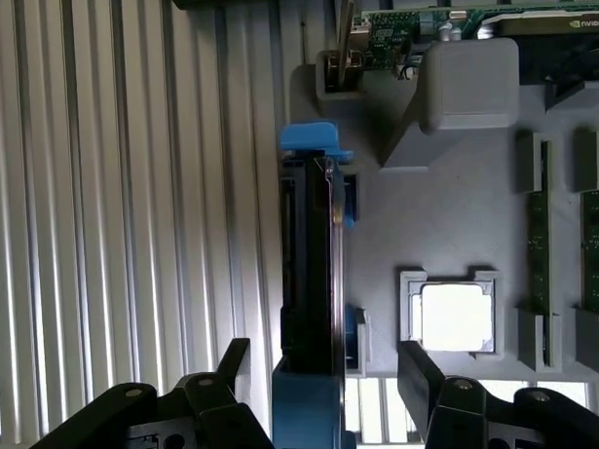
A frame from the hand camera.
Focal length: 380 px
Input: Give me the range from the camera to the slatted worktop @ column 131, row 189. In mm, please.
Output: 287
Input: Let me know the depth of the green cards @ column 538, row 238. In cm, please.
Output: 23.8
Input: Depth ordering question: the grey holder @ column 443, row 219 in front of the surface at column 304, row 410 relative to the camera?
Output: no
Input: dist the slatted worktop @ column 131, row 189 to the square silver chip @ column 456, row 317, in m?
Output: 0.245
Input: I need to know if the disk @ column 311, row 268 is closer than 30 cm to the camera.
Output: yes
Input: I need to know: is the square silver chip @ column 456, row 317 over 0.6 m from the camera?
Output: no
